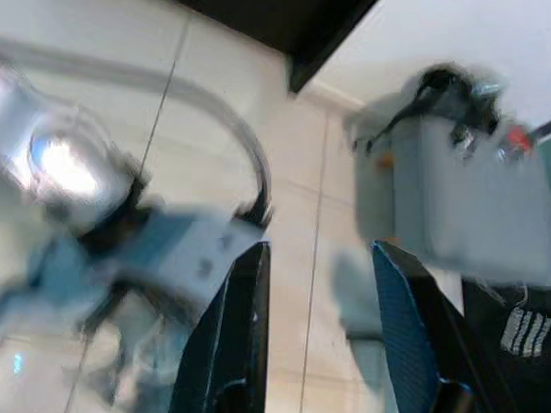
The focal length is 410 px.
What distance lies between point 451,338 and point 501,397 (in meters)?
0.012

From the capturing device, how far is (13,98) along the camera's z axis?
0.240 metres

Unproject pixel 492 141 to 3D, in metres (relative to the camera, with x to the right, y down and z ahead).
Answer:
(0.641, -0.194, 1.175)

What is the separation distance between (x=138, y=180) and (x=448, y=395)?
26.8 centimetres

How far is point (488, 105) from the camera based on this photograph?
1139mm

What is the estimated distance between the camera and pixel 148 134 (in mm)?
1102

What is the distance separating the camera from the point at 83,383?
893mm

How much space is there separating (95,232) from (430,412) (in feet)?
0.856

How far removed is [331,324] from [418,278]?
3.705 feet

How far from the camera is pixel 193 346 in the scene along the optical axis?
0.252ft

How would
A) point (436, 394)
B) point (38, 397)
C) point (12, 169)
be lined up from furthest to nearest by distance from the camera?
1. point (38, 397)
2. point (12, 169)
3. point (436, 394)

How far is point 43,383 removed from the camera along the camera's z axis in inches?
34.48

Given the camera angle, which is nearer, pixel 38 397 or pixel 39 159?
pixel 39 159

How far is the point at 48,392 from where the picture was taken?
2.867 ft

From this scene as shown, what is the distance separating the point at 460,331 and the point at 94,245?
0.887 ft

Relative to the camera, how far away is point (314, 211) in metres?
1.264

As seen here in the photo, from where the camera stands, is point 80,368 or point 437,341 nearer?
point 437,341

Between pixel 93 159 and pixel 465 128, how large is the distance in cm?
110.7

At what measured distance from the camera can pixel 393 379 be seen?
3.50 inches

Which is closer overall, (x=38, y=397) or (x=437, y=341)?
(x=437, y=341)

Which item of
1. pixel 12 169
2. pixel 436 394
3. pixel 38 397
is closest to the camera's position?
pixel 436 394

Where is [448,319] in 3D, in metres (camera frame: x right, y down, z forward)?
(0.033, 0.022, 0.077)

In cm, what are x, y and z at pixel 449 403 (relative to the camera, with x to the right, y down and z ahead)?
(2.9, 3.3, 6.8)
